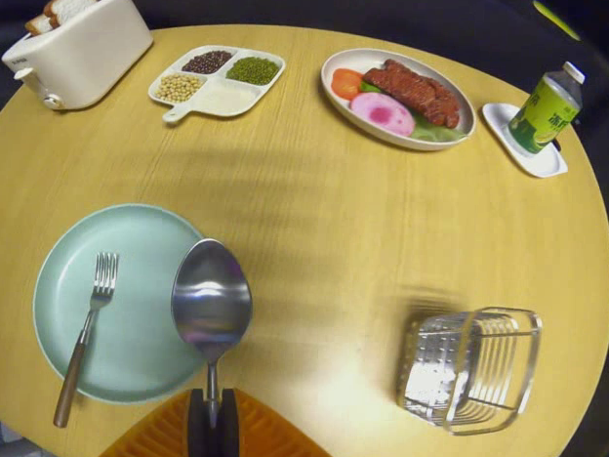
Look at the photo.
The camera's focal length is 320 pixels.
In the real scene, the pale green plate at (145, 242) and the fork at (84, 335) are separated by five inches, point to point.
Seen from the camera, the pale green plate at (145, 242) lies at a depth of eleven inches.
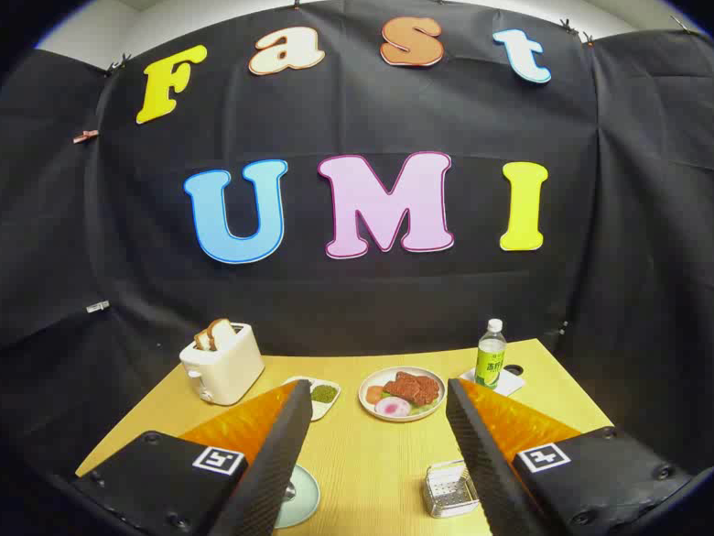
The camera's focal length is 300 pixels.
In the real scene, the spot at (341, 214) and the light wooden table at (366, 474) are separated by twenty-eight inches, point to point.
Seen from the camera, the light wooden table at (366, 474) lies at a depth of sixteen inches.
